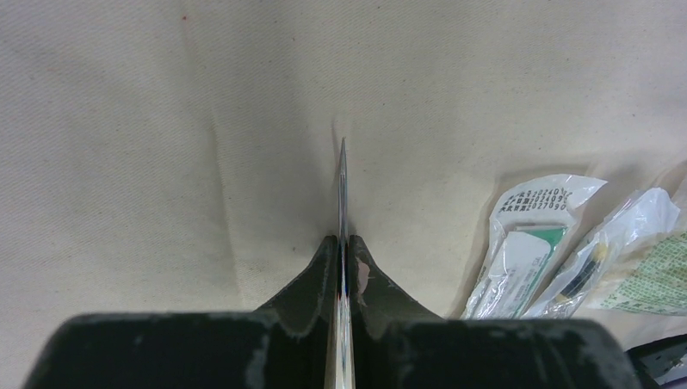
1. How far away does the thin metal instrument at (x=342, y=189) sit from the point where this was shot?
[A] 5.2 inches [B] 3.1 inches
A
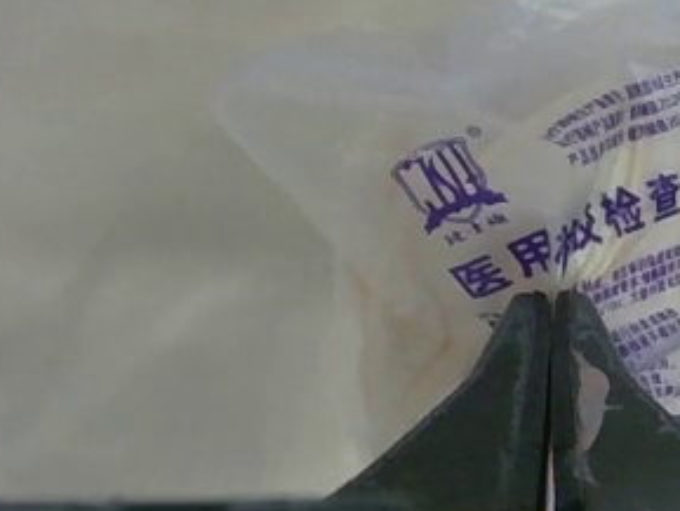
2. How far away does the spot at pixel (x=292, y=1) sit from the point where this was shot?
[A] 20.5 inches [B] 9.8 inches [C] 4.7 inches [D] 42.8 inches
B
